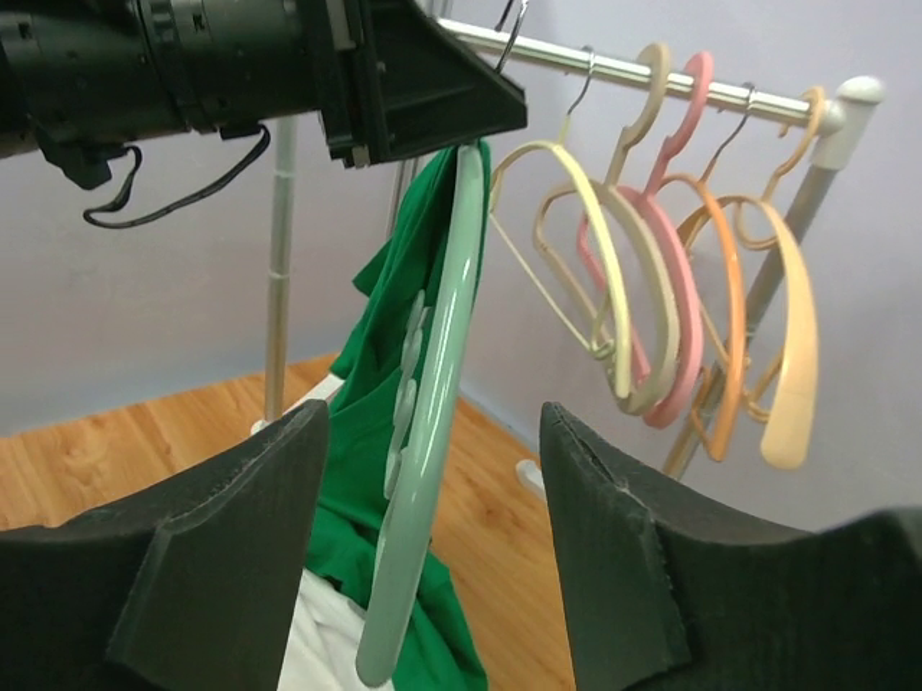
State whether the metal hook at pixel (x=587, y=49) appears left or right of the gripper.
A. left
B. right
B

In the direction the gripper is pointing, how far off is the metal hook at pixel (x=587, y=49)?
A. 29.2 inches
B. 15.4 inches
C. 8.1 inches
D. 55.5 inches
B

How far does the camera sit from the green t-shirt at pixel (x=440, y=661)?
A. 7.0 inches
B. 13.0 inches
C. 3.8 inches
B

